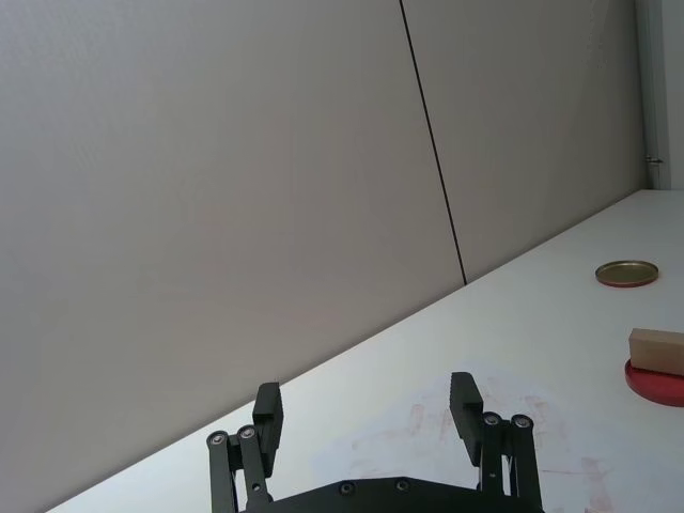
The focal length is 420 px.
Input: Point <10, 263> and point <381, 314>: how much farther off is the second one, in m? Reply in plain English.
Output: 0.185 m behind.
Input: Is point <548, 425> more in the foreground than point <356, 150>?
Output: yes
Input: camera to point <487, 138> longer than camera to point <355, 97>?
Output: yes
Input: Please verify whether the lens is less than 0.31 m from point <493, 148>.
Output: no
Input: Measure point <381, 314> to point <487, 138>, straight line. (Unit: m) Reply in plain English.
Output: Just about 0.292 m.
